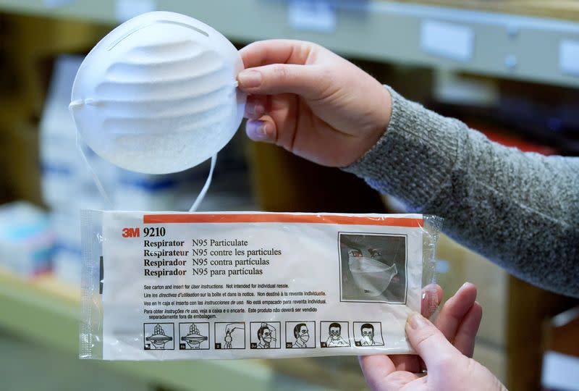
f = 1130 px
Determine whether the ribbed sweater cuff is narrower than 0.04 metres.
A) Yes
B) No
B) No
